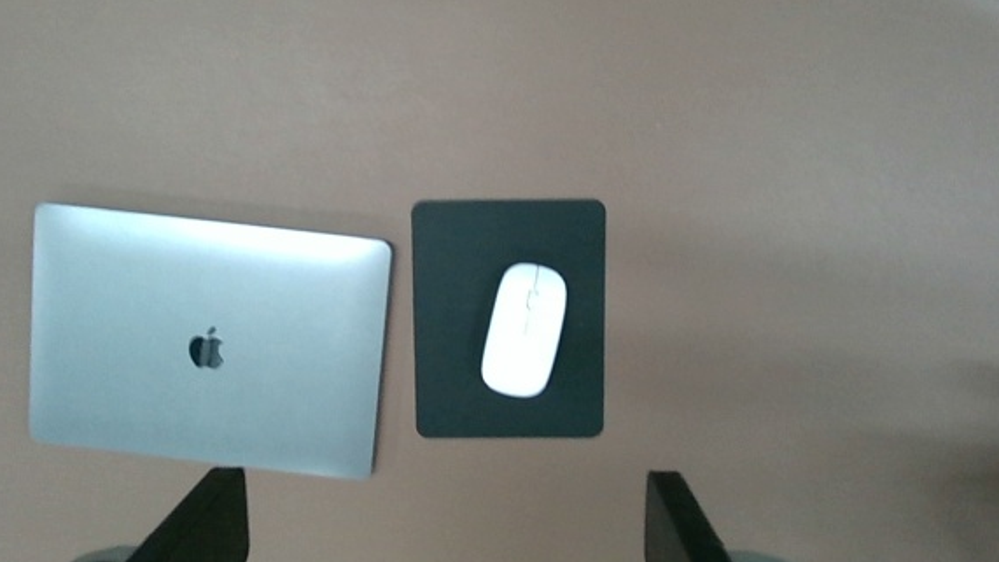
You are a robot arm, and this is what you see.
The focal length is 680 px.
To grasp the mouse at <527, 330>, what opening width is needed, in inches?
2.3 inches
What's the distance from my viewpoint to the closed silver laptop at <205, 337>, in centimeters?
57.9 centimeters
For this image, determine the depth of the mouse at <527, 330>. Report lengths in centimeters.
55.7 centimeters
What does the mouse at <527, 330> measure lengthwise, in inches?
4.4 inches
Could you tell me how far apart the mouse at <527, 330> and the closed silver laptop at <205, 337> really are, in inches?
10.9 inches
